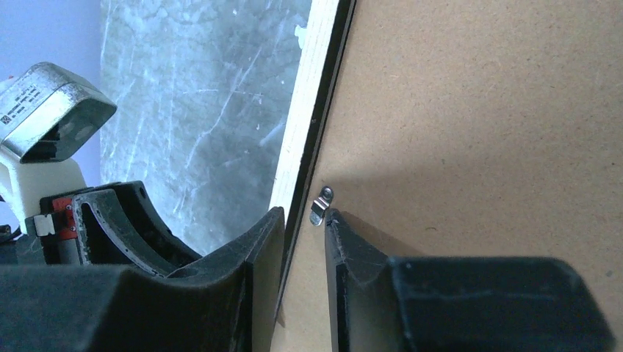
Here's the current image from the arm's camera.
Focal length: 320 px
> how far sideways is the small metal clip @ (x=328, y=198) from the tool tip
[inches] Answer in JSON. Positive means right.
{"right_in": 0.4}
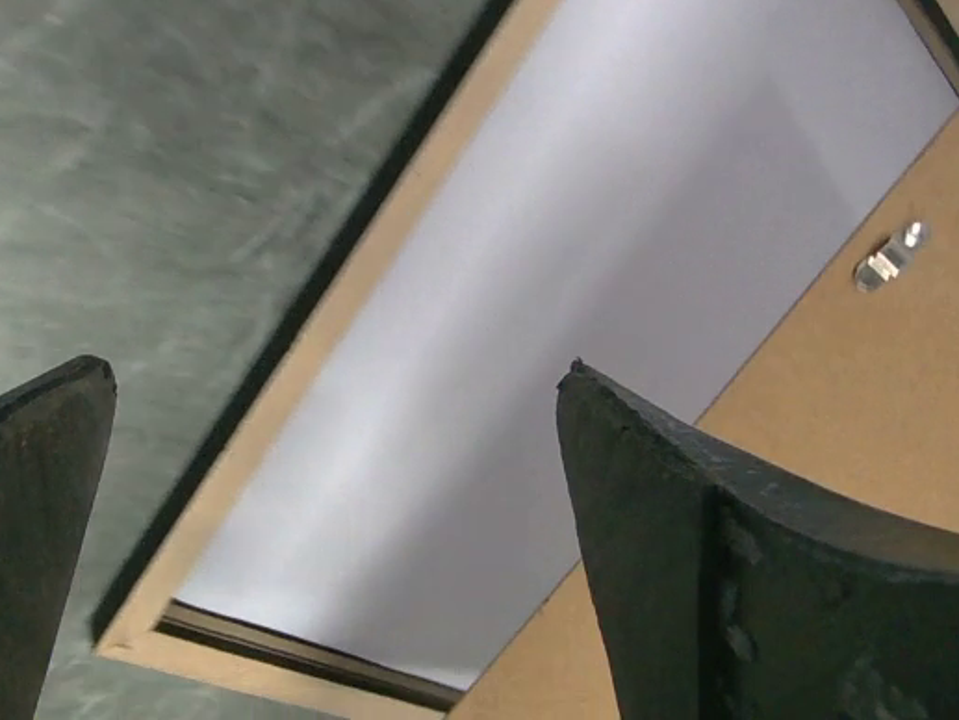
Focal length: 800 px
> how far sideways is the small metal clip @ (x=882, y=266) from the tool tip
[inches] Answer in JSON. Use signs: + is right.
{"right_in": 5.6}
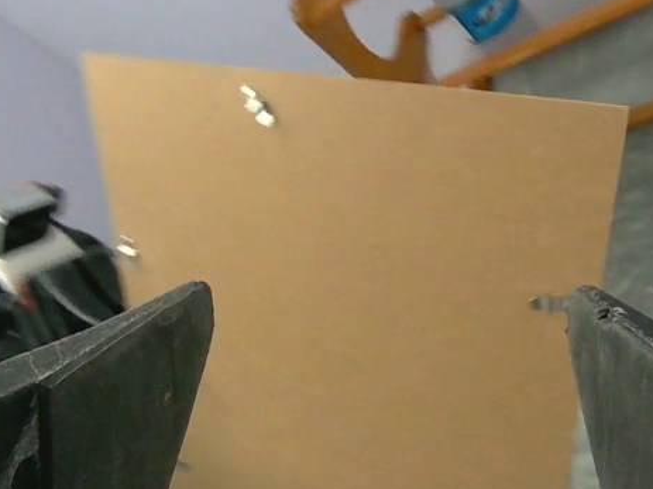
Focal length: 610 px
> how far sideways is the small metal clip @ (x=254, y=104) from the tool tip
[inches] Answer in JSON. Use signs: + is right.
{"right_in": -3.0}
